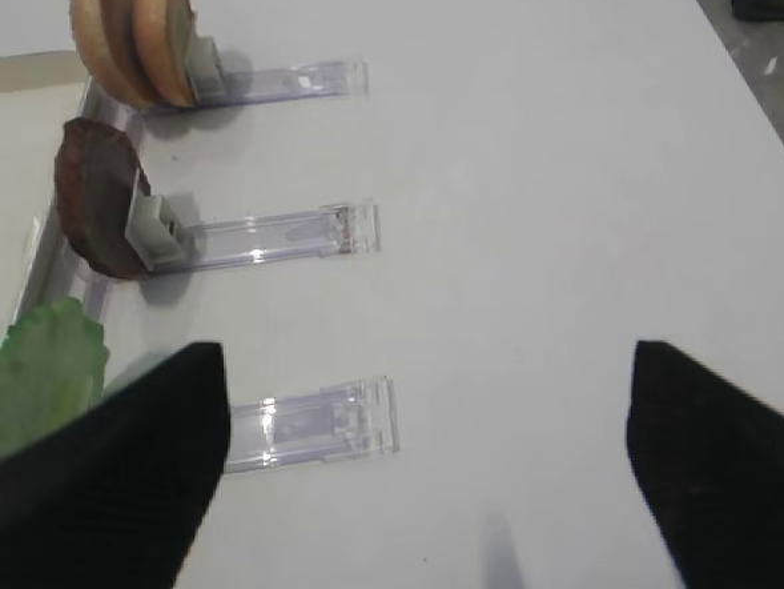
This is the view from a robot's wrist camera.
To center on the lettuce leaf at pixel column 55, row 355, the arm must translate left.
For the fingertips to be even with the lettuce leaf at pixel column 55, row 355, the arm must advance 0.139 m.
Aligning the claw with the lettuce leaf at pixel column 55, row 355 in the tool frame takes 0.158 m to the left and 0.077 m down.
